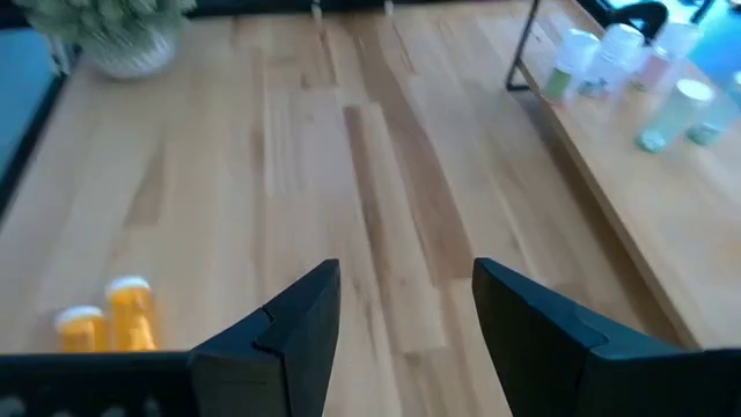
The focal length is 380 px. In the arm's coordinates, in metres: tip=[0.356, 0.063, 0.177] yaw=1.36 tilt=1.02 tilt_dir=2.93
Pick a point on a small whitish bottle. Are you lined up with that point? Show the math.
Small whitish bottle: at (719, 117)
Going straight down, the gripper lands at: (391, 401)
Offset right in the picture: about 0.295 m
Offset up in the picture: about 0.218 m
Picture right, in the arm's axes = (cos(yaw), sin(yaw)) = (cos(1.36), sin(1.36)) = (0.209, 0.978)
Picture up, in the arm's axes = (-sin(yaw), cos(yaw)) = (-0.978, 0.209)
Move = offset right * picture right + offset up * picture up = 0.295 * (0.209, 0.978) + 0.218 * (-0.978, 0.209) = (-0.152, 0.334) m
New position = tip + move = (0.356, 0.063) + (-0.152, 0.334) = (0.204, 0.397) m
Length of the move = sqrt((-0.152)^2 + 0.334^2) = 0.367 m
Lined up (within 0.02 m)? 0.367 >= 0.02, so no
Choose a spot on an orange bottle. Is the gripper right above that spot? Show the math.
Orange bottle: at (127, 291)
Going straight down, the gripper lands at: (391, 401)
Offset right in the picture: about -0.195 m
Offset up in the picture: about 0.067 m
Picture right, in the arm's axes = (cos(yaw), sin(yaw)) = (cos(1.36), sin(1.36)) = (0.209, 0.978)
Picture up, in the arm's axes = (-sin(yaw), cos(yaw)) = (-0.978, 0.209)
Move = offset right * picture right + offset up * picture up = -0.195 * (0.209, 0.978) + 0.067 * (-0.978, 0.209) = (-0.106, -0.177) m
New position = tip + move = (0.356, 0.063) + (-0.106, -0.177) = (0.250, -0.114) m
Length of the move = sqrt((-0.106)^2 + (-0.177)^2) = 0.206 m
Lined up (within 0.02 m)? 0.206 >= 0.02, so no
